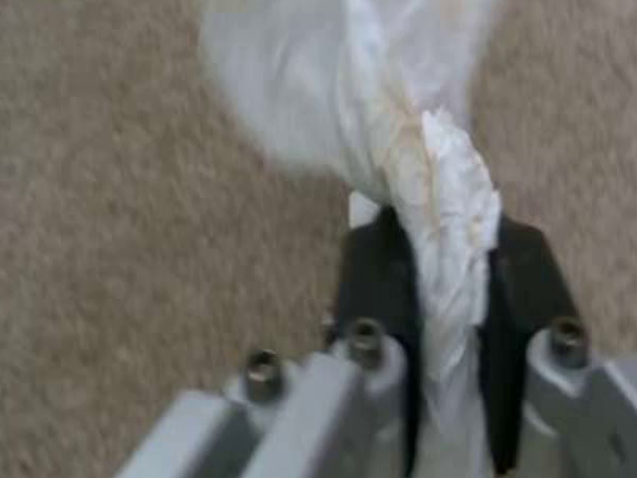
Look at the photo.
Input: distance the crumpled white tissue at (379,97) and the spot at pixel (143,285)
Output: Approximately 7.4cm.
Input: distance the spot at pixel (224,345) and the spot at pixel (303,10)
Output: Approximately 6.5cm.
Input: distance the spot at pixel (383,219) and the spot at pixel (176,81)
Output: Approximately 8.8cm.
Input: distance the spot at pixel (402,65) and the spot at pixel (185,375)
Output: Approximately 7.6cm.
